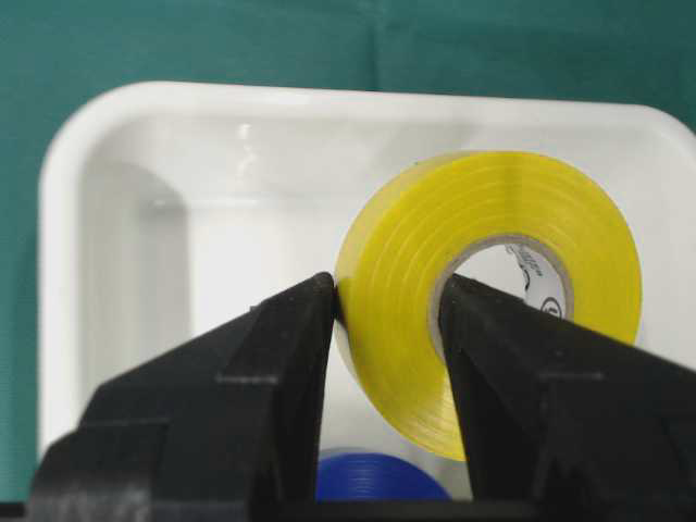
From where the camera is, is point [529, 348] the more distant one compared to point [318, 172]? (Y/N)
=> N
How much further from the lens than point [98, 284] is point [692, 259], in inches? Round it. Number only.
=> 2
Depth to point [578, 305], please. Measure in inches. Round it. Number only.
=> 6
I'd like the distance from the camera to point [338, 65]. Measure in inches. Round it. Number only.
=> 10
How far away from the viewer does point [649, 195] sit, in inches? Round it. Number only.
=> 10
